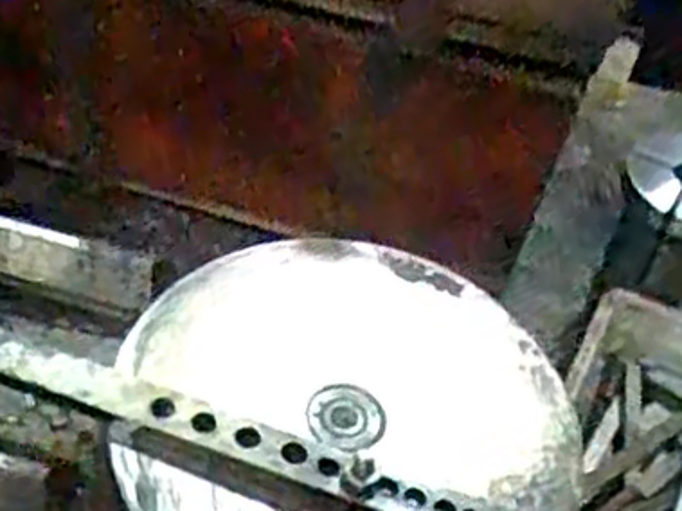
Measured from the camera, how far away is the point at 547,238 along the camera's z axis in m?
0.696

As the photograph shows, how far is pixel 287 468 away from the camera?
0.424 m

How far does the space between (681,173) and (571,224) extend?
0.211 feet

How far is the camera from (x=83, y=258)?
0.523 meters

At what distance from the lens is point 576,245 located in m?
0.696

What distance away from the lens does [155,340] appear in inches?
18.24

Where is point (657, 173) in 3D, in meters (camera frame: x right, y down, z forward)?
(0.175, -0.045, 0.661)

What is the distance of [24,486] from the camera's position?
1.414ft

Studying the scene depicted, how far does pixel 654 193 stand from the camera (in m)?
0.668

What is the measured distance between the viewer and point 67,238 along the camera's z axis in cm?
51.6

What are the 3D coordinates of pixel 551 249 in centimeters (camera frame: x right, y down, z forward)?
(12.6, -0.3, 70.3)

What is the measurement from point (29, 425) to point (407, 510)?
0.565 ft

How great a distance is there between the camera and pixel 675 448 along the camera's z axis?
24.32 inches

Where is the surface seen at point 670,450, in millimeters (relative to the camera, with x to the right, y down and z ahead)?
(175, 105, 620)
